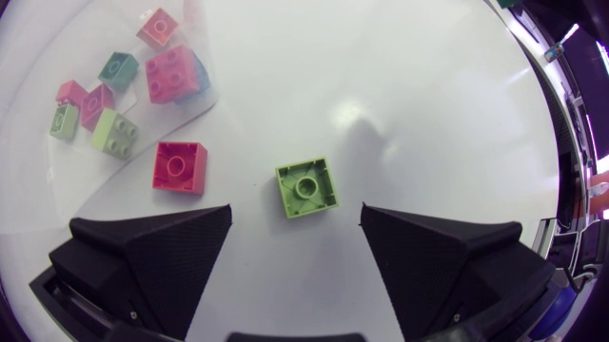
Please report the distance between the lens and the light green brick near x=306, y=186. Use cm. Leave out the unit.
13.3
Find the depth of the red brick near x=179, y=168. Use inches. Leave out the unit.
5.1
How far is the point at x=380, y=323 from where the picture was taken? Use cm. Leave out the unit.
12.4
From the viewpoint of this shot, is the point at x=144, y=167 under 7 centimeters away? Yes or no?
No
